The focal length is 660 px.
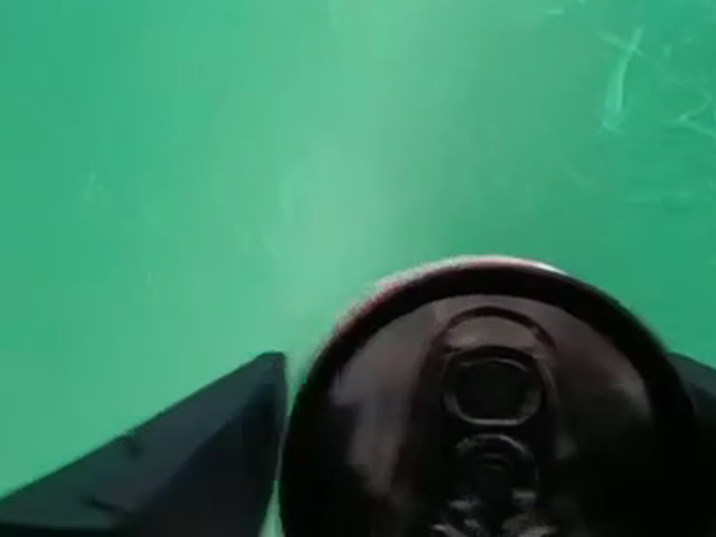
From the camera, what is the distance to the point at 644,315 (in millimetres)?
230

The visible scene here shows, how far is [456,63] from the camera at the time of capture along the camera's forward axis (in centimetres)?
24.7

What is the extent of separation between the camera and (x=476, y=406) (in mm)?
83

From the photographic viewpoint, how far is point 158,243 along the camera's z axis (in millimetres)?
256

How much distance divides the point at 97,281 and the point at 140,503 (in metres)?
0.211

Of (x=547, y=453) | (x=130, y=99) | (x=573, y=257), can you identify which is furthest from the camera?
(x=130, y=99)

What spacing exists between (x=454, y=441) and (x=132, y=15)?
242mm

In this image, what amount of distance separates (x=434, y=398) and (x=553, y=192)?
0.172 m

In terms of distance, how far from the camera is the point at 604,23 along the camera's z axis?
24.1 centimetres

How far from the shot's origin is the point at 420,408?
0.084 meters

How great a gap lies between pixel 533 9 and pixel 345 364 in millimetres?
205

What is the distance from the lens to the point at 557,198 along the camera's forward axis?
23.8cm

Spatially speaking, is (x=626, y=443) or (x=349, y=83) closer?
(x=626, y=443)

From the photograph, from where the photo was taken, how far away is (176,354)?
0.251m

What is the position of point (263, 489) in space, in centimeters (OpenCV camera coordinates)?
(-1.3, 3.1, 9.3)

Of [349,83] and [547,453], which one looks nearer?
[547,453]

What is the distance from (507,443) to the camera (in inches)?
3.23

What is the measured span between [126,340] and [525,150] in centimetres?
16.7

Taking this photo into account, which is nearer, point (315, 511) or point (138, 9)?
point (315, 511)

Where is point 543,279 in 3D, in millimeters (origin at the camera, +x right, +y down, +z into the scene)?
(25, 1, 85)

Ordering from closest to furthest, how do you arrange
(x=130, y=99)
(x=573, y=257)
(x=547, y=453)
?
(x=547, y=453) → (x=573, y=257) → (x=130, y=99)

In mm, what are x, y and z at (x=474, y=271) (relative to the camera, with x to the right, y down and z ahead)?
(16, 0, 86)
